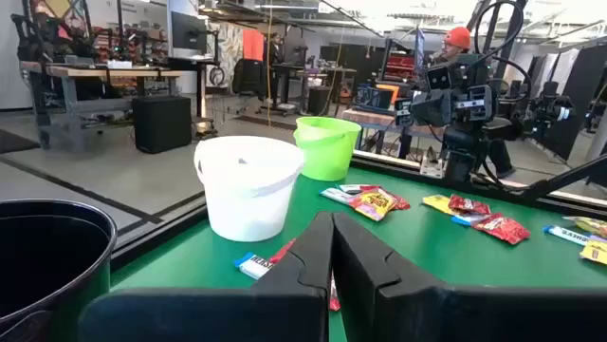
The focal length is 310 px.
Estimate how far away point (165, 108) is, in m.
3.407
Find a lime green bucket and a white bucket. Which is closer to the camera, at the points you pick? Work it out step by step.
Lime green bucket: pixel (325, 136), depth: about 63.4 cm
White bucket: pixel (239, 177), depth: about 37.3 cm
Compare the depths: 37.3 < 63.4
Closer to the camera: white bucket
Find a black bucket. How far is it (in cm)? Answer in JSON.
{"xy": [58, 233], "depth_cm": 24.7}
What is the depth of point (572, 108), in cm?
136.2
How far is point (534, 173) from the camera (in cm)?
367.1
